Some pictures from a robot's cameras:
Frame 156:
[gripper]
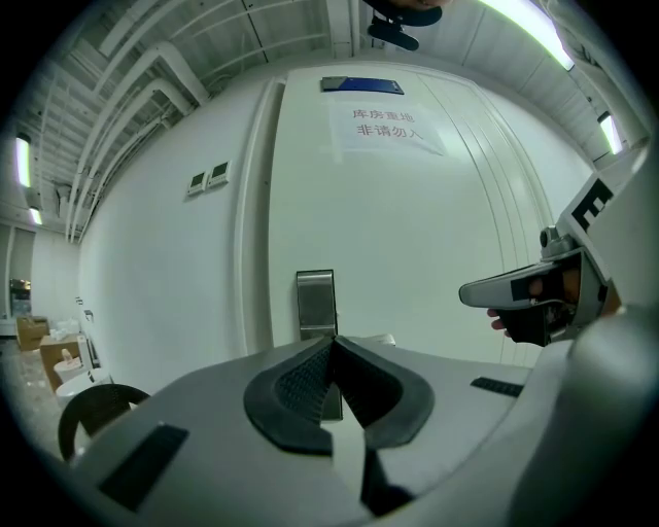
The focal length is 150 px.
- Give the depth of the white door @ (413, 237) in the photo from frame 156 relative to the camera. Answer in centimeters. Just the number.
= 29.4
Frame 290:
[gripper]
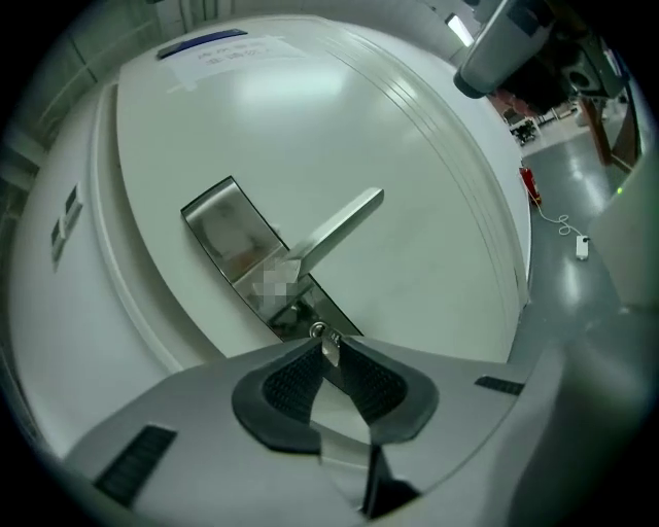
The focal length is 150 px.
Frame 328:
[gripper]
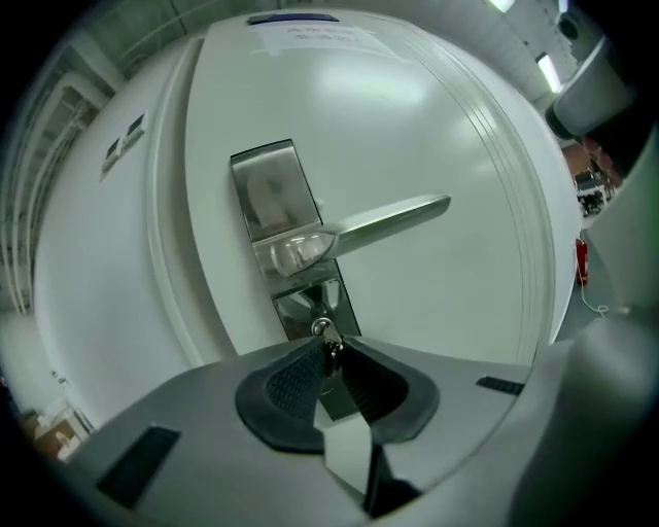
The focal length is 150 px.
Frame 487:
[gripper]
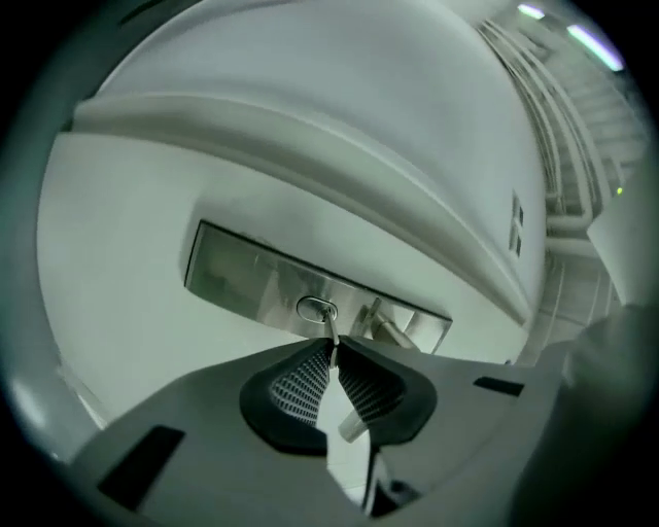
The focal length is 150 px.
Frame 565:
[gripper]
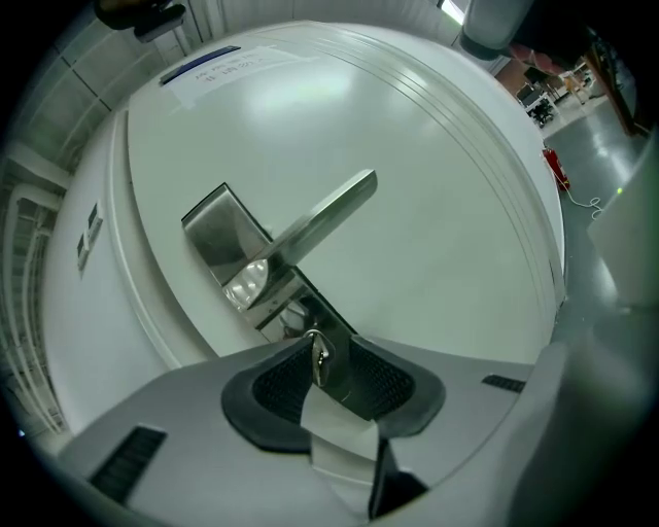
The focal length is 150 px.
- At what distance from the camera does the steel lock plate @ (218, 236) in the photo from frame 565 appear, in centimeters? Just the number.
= 13.4
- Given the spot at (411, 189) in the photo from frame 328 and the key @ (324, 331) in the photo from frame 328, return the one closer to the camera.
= key @ (324, 331) in the photo from frame 328
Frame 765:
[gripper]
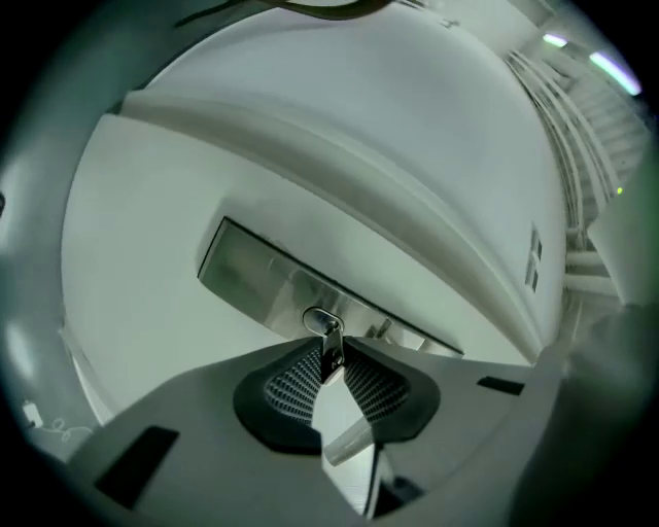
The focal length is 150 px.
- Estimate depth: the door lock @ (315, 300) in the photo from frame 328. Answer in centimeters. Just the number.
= 13.7
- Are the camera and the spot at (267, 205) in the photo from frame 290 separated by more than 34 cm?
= no
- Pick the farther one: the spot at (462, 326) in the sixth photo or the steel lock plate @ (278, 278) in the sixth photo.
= spot at (462, 326) in the sixth photo
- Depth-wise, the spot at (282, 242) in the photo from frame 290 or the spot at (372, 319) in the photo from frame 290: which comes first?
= spot at (282, 242) in the photo from frame 290
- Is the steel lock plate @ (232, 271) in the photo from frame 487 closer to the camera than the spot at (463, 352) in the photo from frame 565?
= yes
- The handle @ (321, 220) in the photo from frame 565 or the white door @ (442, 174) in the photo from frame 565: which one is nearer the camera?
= handle
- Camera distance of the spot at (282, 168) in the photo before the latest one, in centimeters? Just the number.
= 16.5
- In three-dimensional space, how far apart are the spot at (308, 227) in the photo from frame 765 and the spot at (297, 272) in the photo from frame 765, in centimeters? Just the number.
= 4.0
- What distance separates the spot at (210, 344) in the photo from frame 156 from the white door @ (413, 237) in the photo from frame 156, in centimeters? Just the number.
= 59.0
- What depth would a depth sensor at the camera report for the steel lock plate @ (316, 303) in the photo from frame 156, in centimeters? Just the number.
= 27.7
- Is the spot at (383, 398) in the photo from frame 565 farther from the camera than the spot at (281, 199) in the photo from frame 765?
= no
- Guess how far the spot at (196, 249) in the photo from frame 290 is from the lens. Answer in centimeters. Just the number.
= 12.8
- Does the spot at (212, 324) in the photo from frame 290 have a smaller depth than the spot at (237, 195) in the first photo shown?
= yes
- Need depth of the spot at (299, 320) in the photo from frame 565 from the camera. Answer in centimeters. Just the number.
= 13.5
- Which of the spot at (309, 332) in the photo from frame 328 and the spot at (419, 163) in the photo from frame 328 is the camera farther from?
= spot at (419, 163) in the photo from frame 328
